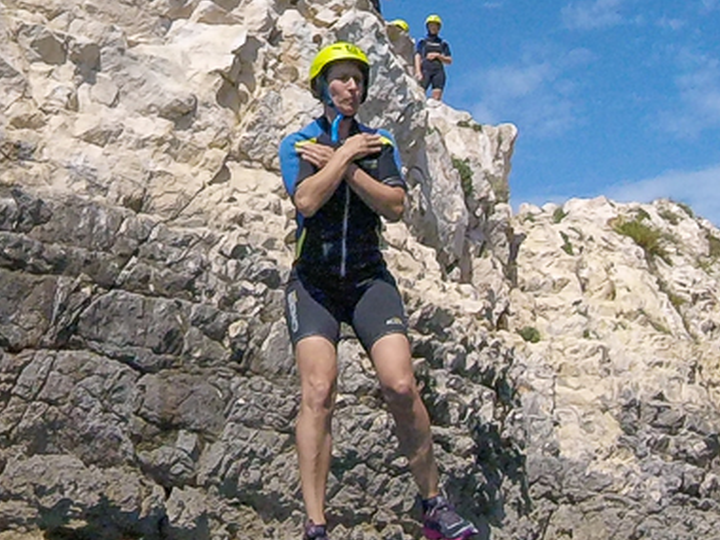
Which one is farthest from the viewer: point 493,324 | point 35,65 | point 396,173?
point 493,324

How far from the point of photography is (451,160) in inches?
554

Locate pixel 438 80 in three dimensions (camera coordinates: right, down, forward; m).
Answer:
(1.17, -2.81, 16.51)

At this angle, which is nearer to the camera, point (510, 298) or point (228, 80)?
point (228, 80)

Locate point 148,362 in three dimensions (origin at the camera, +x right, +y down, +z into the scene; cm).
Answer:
(-152, 66, 822)

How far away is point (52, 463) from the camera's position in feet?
25.4

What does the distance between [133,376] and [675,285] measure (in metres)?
11.1

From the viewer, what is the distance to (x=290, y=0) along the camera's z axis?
1205 cm

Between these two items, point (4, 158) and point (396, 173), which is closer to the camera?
point (396, 173)

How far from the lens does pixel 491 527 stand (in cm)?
940

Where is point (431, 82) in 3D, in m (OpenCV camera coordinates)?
(1.06, -2.78, 16.48)

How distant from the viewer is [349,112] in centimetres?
626

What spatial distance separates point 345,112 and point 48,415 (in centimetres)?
320

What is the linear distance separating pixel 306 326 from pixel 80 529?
8.33 ft

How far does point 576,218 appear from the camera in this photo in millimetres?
17316

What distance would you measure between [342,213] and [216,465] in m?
2.63

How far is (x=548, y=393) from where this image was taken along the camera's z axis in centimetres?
1202

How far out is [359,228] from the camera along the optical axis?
20.8ft

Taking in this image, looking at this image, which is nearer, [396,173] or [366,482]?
[396,173]

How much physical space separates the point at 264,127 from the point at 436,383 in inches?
112

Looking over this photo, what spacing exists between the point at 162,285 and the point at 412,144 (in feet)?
15.4

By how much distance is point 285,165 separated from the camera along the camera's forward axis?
6178 millimetres

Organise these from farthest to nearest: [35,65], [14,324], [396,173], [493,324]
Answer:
[493,324] → [35,65] → [14,324] → [396,173]
